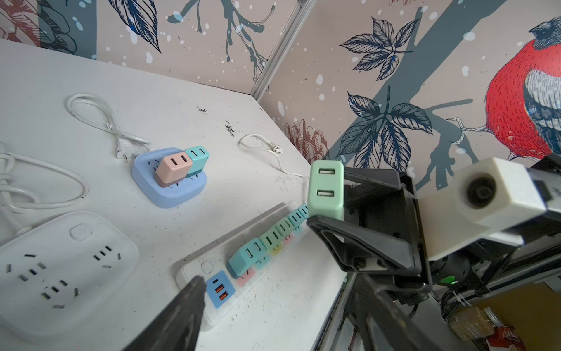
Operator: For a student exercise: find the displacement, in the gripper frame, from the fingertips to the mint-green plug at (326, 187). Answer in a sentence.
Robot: You'd move 3.8 centimeters right, 0.9 centimeters up and 6.9 centimeters forward.
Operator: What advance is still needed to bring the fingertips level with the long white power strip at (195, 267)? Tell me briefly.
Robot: 12.1 centimeters forward.
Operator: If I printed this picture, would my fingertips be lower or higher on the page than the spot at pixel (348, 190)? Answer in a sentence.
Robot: The fingertips are lower in the picture.
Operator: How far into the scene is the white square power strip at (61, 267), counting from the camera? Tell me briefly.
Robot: 19.2 centimeters from the camera.
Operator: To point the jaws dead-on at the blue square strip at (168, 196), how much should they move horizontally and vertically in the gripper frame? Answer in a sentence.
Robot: In the gripper's frame, pointing the fingers straight at the blue square strip at (168, 196) calls for a shift of 17.0 centimeters left and 8.5 centimeters down.
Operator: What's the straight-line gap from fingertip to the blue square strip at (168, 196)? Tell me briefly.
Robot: Around 27.6 centimeters, I'd say.
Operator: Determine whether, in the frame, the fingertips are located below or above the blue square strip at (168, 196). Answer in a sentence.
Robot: The fingertips appear below the blue square strip at (168, 196) in the frame.
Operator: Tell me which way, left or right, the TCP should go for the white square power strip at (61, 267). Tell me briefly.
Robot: From what I can see, left.
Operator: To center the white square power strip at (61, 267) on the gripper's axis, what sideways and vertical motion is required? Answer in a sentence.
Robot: To center the white square power strip at (61, 267) on the tool axis, the gripper moves 21.2 centimeters left and 7.8 centimeters down.
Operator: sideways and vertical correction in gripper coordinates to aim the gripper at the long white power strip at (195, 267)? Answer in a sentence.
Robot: The in-plane displacement from the gripper axis to the long white power strip at (195, 267) amounts to 11.0 centimeters left and 13.8 centimeters down.
